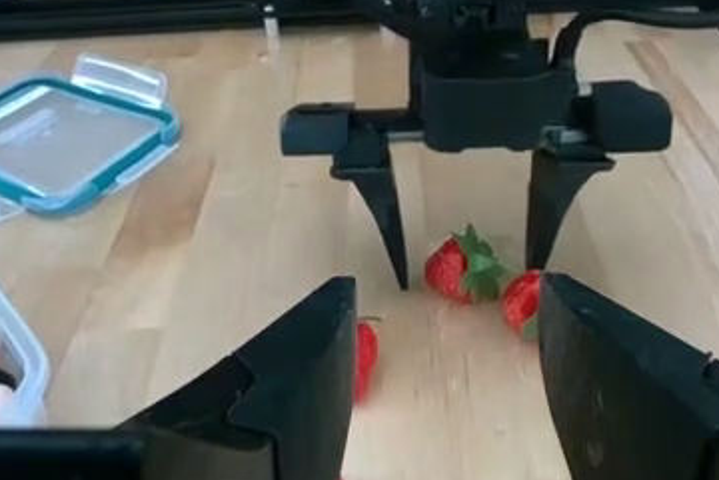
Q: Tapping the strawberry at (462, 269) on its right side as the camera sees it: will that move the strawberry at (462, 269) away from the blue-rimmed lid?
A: no
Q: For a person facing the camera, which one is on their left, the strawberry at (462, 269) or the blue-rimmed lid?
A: the strawberry
